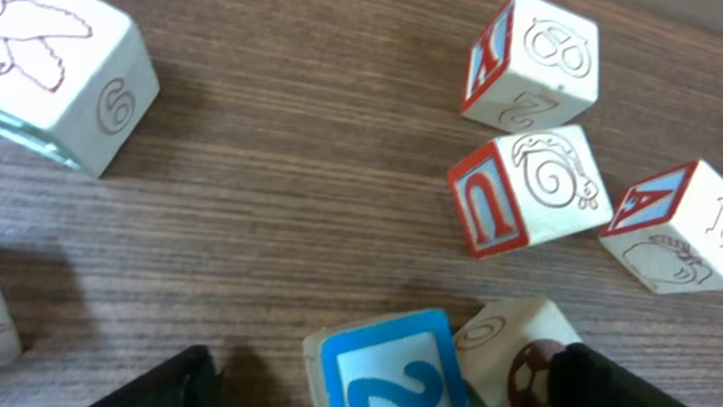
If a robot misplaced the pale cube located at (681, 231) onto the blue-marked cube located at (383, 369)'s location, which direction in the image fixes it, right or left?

Right

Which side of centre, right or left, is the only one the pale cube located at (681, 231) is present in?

Right

